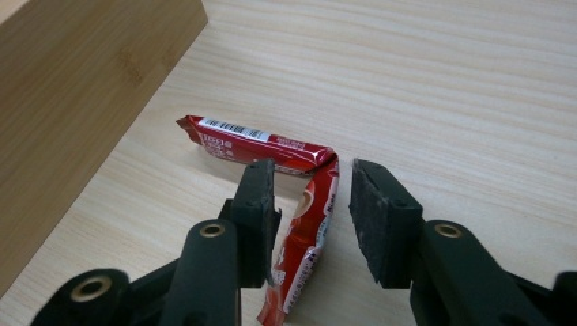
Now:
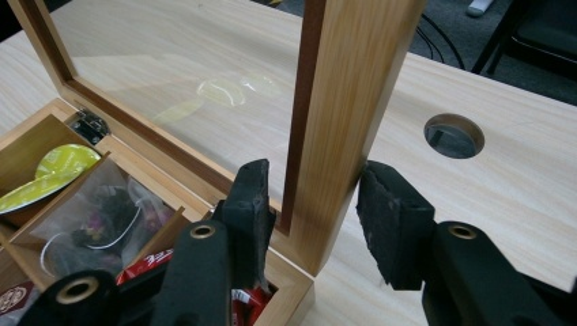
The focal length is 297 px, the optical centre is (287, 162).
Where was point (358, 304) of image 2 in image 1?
[250, 15]
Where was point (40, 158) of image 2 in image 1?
out of view
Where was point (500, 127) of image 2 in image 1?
out of view
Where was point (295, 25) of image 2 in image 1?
out of view
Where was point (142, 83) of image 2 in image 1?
out of view
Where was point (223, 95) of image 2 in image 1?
out of view
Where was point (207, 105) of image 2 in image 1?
out of view
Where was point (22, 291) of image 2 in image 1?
out of view
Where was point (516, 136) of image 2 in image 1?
out of view
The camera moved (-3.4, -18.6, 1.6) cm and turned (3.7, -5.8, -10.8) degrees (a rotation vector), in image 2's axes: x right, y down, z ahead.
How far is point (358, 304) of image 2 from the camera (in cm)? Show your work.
Same point in image 1: (250, 15)
Lens distortion: small
With the camera's turn undone = (250, 15) rotated by (-3.7, 5.8, 10.8) degrees = (306, 37)
Shift in y = 37 - 304 = -267 px
Pixels from centre = 37 - 162 = -125 px
Depth = (focal length × move down - pixels from centre × move ahead) / shift = (297 × (-18.6) - (-125) × 1.6) / (-267) = (-5524.2 - (-200)) / (-267) = -5324.2 / (-267) = 19.9 cm
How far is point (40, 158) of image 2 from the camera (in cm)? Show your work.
Same point in image 1: out of view, so can't triangulate
Estimated depth ≈ 21.8 cm
